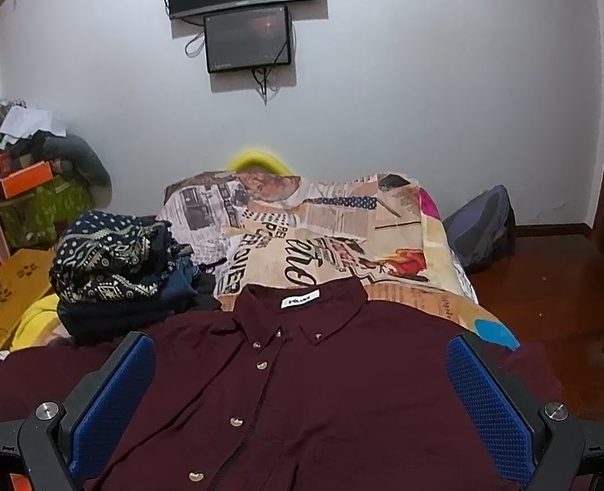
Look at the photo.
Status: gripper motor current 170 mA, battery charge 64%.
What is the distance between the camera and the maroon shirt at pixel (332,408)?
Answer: 11.8 in
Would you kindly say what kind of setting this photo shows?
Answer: A bedroom.
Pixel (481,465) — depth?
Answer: 8.6 in
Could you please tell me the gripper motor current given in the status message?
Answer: The gripper motor current is 170 mA.
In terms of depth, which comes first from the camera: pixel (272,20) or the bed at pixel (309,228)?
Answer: the bed at pixel (309,228)
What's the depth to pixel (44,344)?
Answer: 19.1 in
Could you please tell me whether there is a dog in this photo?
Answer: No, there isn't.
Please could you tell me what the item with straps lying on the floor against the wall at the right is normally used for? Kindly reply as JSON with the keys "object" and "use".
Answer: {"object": "backpack", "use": "carrying belongings"}
